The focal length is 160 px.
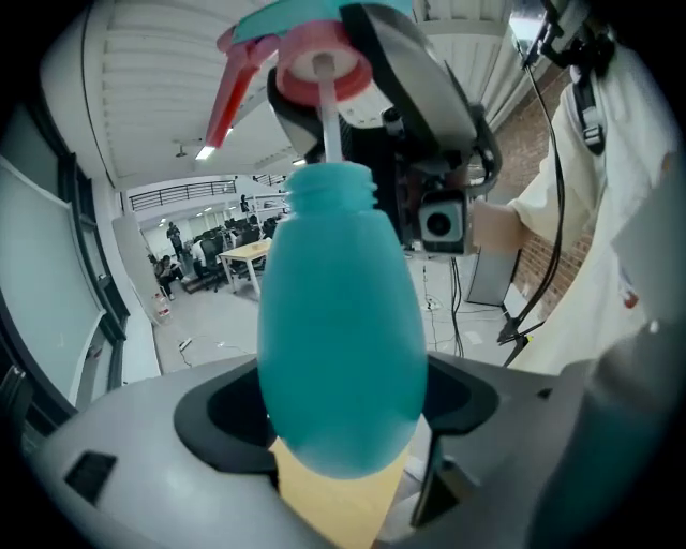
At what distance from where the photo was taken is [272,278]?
6.9 centimetres

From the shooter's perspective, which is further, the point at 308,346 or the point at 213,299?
the point at 213,299

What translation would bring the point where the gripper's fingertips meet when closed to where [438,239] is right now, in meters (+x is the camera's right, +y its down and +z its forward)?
(0.075, -0.083, 0.015)

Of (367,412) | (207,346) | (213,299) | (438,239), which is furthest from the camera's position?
(213,299)

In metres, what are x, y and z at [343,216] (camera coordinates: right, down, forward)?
(0.001, -0.025, 0.066)

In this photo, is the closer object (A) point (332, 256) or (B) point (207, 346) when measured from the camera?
(A) point (332, 256)

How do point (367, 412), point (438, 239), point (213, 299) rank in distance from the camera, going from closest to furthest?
point (367, 412), point (438, 239), point (213, 299)

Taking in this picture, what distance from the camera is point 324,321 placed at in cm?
6.1

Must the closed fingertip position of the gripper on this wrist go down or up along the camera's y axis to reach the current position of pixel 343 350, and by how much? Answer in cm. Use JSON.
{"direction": "up", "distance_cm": 2.4}

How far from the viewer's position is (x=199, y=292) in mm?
2819

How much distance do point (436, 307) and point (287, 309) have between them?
2.250 m

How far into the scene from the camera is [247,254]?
2119 millimetres

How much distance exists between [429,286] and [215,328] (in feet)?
10.382

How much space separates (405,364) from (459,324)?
2.037m

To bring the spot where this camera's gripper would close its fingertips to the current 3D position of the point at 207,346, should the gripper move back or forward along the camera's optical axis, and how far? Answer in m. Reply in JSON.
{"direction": "forward", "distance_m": 1.387}

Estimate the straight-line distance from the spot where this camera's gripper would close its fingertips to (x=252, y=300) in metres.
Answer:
2.755

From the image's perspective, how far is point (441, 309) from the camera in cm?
184.4

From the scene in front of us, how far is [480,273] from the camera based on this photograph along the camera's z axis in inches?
65.34

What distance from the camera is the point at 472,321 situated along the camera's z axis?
1.549 m

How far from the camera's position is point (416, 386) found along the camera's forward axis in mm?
68

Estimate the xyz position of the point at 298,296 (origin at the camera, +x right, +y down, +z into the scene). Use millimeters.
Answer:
(-17, 9, 63)

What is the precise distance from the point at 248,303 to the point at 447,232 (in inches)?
108.60

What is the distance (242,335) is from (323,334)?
2.156 metres

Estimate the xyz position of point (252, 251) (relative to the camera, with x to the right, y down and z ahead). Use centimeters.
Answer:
(-135.3, -34.7, 225.0)

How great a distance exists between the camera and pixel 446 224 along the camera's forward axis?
0.115 meters

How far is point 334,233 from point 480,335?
6.767 ft

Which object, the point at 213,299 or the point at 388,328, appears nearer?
the point at 388,328
